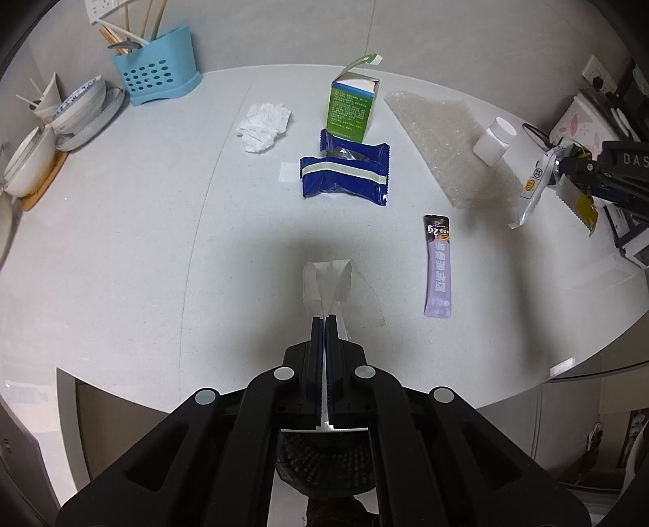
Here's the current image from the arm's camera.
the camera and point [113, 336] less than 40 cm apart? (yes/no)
yes
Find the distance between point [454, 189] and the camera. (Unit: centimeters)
26.0 cm
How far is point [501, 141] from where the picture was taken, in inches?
9.4 in
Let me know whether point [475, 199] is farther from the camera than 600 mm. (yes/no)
no
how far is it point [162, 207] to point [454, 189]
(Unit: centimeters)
33.8 cm
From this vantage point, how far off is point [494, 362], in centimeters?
19.0 cm
